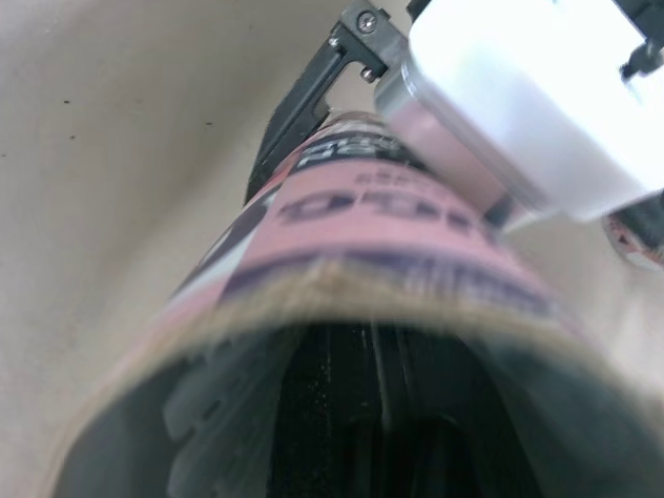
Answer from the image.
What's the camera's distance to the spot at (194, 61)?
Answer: Approx. 0.19 m
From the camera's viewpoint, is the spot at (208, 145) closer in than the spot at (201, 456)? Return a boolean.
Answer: False
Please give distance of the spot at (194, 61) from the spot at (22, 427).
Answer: Approx. 0.17 m
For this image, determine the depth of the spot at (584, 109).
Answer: Approx. 0.06 m
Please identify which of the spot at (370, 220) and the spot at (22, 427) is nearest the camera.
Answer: The spot at (370, 220)
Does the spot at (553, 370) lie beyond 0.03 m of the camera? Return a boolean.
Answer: True
